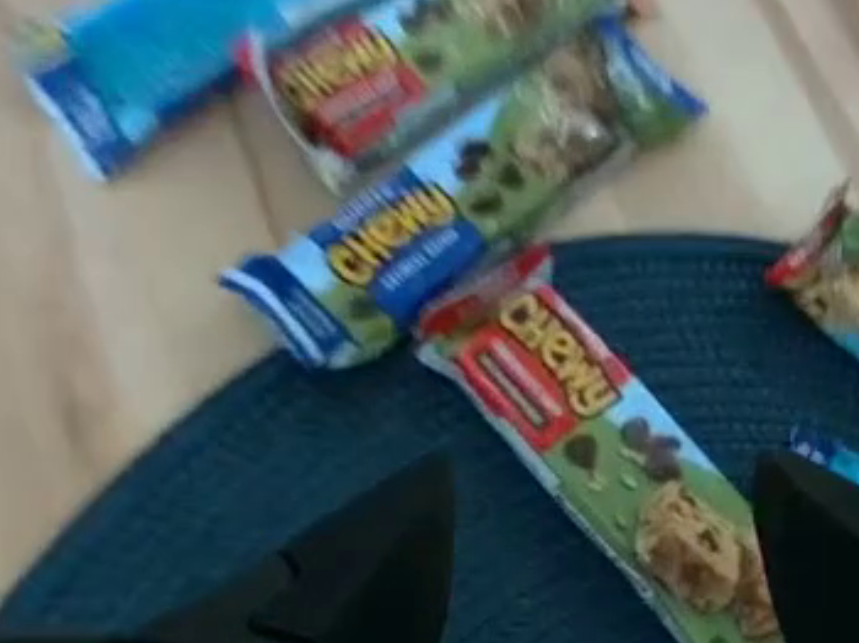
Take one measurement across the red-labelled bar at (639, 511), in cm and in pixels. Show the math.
Real size ≈ 3.2 cm
Edges: (598, 547), (705, 456)
Apparent size = √((705 − 598)² + (547 − 456)²) = 140 px
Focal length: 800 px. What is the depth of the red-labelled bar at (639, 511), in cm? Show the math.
Distance from the camera = focal length × real size / apparent size = 800 × 3.2 / 140 = 18.3 cm
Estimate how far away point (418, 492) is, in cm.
9.0
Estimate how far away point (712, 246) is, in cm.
21.9
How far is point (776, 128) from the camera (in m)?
0.241
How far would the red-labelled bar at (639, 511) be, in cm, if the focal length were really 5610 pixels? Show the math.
Distance from the camera = focal length × real size / apparent size = 5610 × 3.2 / 140 = 128.2 cm
